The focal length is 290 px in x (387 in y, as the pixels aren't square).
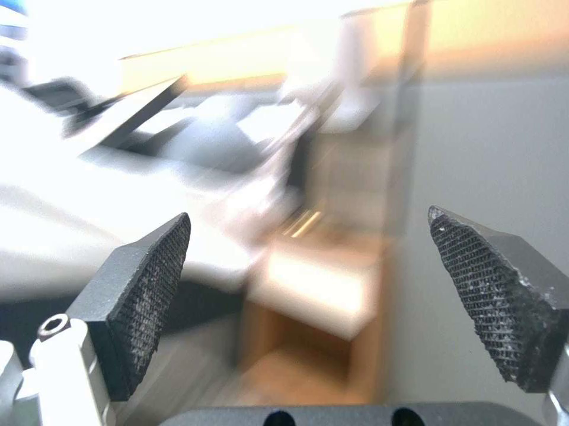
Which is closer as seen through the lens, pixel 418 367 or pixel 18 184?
pixel 18 184

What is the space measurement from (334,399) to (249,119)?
0.725 m

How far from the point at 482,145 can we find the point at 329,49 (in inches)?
21.25

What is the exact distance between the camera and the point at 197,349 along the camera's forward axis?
0.781 metres

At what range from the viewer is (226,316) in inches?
33.73

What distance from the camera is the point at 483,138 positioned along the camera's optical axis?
0.903 metres

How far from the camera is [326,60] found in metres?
0.969

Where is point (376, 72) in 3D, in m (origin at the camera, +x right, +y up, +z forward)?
(0.347, 0.401, 1.098)

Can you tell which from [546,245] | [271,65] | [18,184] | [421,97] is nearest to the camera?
[18,184]

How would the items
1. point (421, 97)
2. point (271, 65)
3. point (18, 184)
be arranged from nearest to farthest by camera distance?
1. point (18, 184)
2. point (421, 97)
3. point (271, 65)

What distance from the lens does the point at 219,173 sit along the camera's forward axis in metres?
0.851

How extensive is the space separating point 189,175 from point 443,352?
0.896 m

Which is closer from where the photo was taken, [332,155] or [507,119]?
[507,119]

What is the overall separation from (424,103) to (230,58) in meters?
1.014

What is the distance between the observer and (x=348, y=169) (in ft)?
3.758

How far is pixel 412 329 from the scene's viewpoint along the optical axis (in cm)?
98.8

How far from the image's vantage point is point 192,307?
78.3 cm

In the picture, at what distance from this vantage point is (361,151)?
1122 millimetres

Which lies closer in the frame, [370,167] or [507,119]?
[507,119]

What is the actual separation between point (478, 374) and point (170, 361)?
0.906 meters

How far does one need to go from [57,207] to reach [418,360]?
41.90 inches

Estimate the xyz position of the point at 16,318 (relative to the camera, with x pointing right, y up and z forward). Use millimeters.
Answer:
(-498, -149, 530)

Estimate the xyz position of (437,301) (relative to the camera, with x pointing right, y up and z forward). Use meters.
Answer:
(0.504, -0.223, 0.951)
